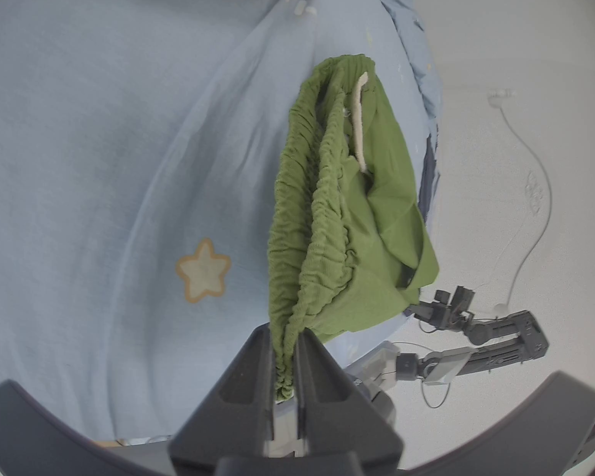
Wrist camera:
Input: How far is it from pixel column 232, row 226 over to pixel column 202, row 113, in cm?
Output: 7.0 cm
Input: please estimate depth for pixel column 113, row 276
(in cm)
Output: 7.2 cm
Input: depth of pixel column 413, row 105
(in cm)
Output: 48.7 cm
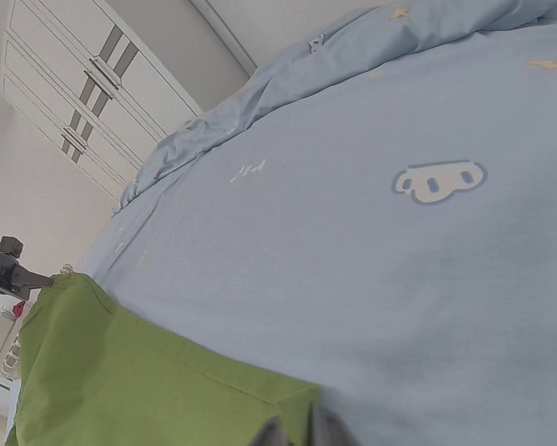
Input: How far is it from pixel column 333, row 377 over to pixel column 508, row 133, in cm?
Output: 17.3 cm
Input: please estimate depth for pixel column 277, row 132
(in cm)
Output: 37.3 cm
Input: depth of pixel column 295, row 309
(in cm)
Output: 12.8 cm
